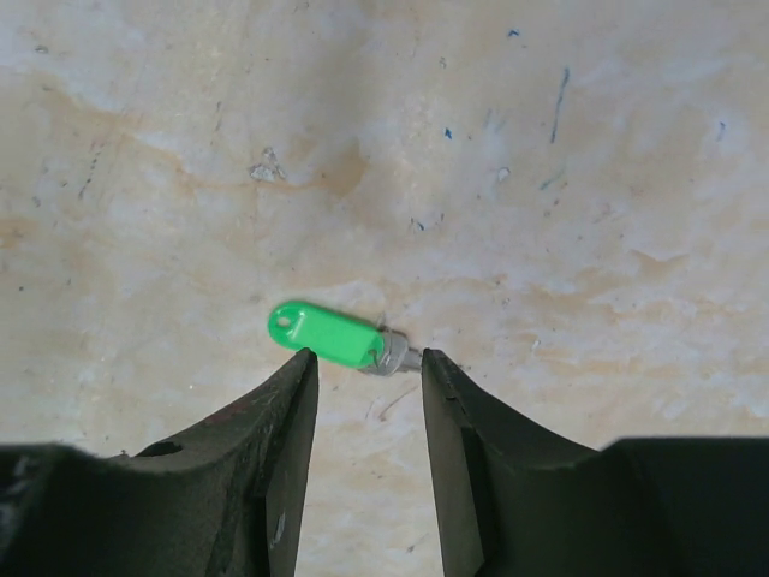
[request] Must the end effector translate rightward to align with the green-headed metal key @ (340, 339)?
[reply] no
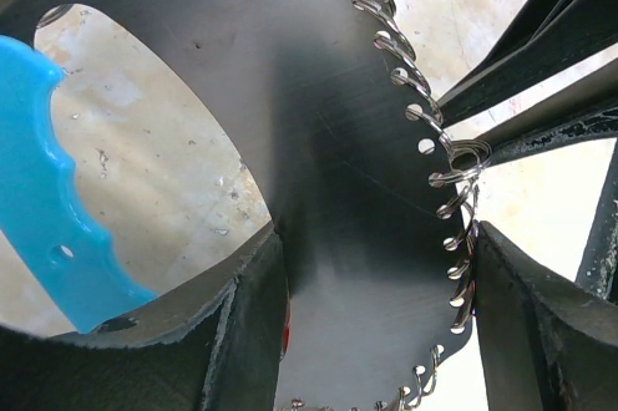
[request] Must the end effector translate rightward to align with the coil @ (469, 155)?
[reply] yes
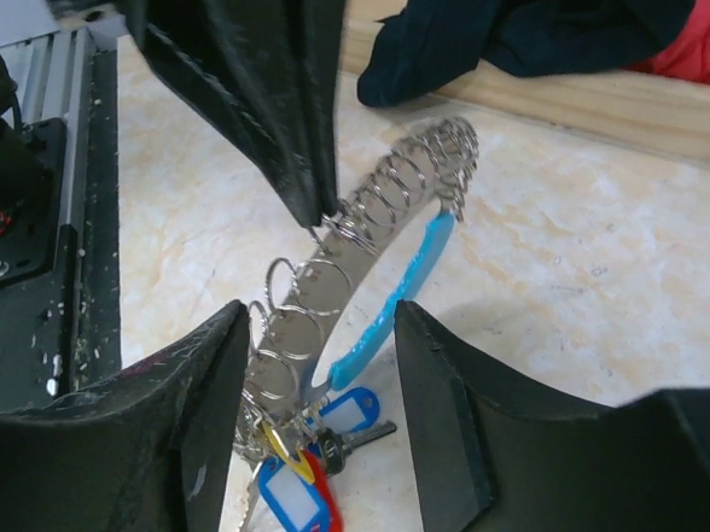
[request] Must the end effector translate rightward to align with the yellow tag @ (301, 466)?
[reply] no
